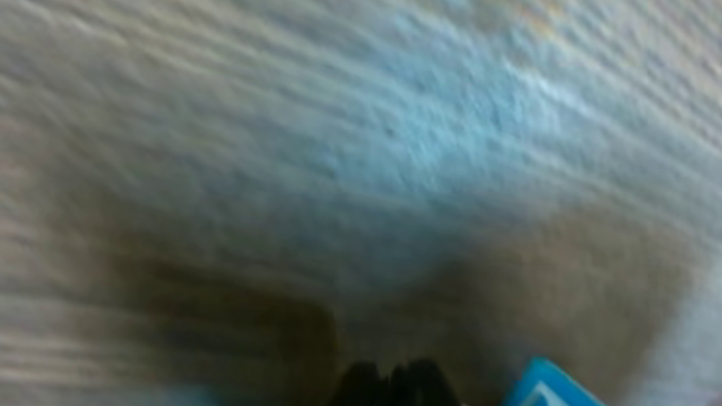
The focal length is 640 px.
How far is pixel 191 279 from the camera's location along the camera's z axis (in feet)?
0.276

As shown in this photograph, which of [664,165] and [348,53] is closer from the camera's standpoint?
[348,53]

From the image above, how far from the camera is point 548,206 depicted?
114 millimetres

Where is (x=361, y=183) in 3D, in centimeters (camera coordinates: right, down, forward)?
(0.0, -0.3, 9.2)

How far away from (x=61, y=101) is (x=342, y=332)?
0.174 feet

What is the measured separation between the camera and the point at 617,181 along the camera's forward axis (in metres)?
0.121

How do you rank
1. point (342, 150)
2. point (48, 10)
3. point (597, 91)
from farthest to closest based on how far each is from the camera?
point (597, 91)
point (342, 150)
point (48, 10)

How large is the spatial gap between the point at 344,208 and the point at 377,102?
0.052 feet

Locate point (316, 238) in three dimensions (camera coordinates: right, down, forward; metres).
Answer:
(-0.006, 0.005, 0.091)

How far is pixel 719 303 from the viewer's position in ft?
0.534

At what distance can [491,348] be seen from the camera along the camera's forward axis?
121 mm

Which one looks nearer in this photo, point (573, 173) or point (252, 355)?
point (252, 355)

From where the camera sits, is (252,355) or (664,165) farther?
(664,165)

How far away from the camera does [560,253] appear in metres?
0.121

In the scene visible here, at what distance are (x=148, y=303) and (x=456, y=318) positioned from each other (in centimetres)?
5.4

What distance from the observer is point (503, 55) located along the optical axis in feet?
0.314

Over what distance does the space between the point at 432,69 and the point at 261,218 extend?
3.2 cm

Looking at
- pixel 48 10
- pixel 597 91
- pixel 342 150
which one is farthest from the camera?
pixel 597 91

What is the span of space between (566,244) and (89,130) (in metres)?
0.087

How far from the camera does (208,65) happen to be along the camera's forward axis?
0.075m

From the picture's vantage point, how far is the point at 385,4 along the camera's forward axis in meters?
0.083

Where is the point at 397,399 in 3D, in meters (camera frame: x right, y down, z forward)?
(0.005, 0.027, 0.089)
